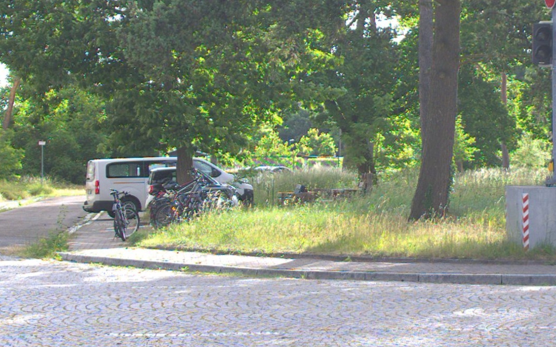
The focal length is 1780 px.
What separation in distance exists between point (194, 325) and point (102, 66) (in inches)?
1148

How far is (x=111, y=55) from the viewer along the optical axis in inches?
1808

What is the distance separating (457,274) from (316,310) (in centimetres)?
656

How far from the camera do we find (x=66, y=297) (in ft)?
66.3

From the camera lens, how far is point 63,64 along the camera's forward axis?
44.1 m

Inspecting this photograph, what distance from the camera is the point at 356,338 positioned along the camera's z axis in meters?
15.4

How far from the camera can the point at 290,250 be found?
28.2 metres

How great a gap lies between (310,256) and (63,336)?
39.6 ft

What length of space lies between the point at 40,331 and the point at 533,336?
447 centimetres

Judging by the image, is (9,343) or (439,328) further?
(439,328)

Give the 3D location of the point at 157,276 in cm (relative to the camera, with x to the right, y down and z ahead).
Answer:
(-168, 143, 2498)

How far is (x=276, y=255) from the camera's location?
2817 cm

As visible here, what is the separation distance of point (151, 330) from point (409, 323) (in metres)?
2.42

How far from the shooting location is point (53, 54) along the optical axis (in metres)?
44.1

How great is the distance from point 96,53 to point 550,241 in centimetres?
2138

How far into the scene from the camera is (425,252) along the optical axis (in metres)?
26.5

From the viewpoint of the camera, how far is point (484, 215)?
109ft

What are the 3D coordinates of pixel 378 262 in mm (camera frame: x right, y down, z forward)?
(1500, 1316, 26564)

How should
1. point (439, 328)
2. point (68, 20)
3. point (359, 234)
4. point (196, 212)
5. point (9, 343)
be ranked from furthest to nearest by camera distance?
1. point (68, 20)
2. point (196, 212)
3. point (359, 234)
4. point (439, 328)
5. point (9, 343)

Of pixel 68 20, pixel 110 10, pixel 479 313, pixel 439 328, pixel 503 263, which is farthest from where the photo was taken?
pixel 68 20

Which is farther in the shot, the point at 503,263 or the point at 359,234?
the point at 359,234

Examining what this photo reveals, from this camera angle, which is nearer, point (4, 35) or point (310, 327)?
point (310, 327)

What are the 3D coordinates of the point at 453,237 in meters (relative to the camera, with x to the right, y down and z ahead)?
(2.74, 0.99, 27.72)
